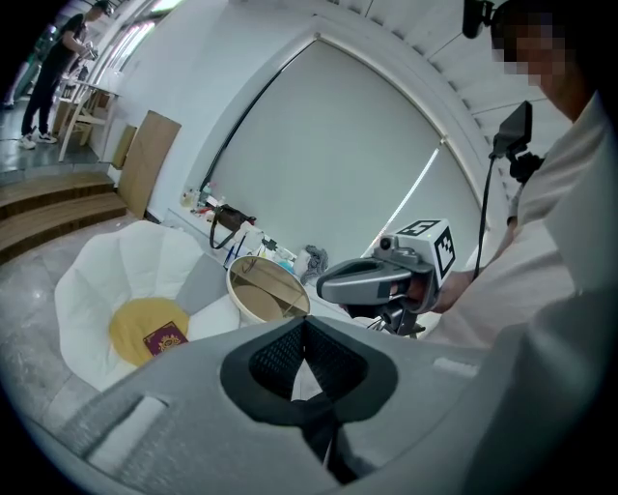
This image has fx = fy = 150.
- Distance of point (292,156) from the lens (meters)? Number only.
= 1.139
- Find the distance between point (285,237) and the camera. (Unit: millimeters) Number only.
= 1355
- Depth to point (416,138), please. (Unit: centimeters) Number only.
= 103.2
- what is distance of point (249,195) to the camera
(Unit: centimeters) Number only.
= 123.9
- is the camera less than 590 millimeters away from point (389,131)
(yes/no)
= no
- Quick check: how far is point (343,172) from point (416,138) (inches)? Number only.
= 34.0
